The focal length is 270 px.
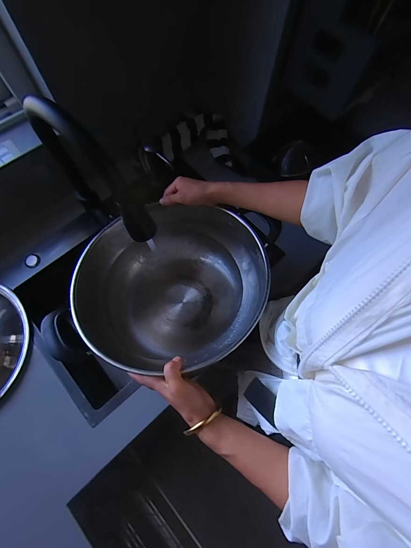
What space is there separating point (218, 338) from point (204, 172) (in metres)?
0.51

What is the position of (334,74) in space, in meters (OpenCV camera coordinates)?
(0.251, -0.390, 0.527)

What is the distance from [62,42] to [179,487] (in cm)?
149.2

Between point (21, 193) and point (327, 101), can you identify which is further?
point (21, 193)

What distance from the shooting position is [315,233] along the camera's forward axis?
399mm

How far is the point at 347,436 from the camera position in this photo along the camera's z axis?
0.20 m

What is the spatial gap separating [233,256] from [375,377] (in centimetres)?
40.2

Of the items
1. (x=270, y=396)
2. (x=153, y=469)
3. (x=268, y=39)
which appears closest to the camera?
(x=270, y=396)

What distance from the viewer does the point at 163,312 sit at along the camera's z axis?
56.0 centimetres

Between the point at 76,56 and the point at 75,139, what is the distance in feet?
1.48

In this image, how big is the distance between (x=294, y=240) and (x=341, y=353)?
19.95 inches

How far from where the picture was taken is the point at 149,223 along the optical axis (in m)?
0.49

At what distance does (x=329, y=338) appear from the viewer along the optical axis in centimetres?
22.6

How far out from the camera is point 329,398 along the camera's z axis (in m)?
0.23

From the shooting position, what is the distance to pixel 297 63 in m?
0.53

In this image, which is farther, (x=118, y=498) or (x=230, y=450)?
(x=118, y=498)

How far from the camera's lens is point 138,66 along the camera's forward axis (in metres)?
0.68

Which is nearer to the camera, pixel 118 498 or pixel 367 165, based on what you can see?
pixel 367 165

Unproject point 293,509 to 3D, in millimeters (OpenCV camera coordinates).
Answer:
(92, 248, 284)

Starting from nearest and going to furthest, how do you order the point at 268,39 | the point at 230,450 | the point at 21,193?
the point at 230,450
the point at 21,193
the point at 268,39

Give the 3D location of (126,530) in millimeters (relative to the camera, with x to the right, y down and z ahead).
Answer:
(-264, 860, 904)

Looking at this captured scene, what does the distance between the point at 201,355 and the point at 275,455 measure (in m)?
0.21

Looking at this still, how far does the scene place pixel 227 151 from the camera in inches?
29.78
